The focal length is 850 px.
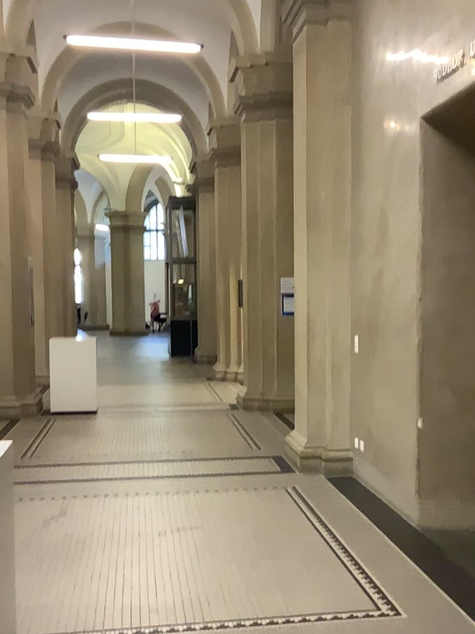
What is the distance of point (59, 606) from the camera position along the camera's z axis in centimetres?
430

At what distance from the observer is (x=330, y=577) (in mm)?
4610

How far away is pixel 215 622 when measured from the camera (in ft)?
13.3

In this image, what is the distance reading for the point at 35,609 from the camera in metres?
4.25
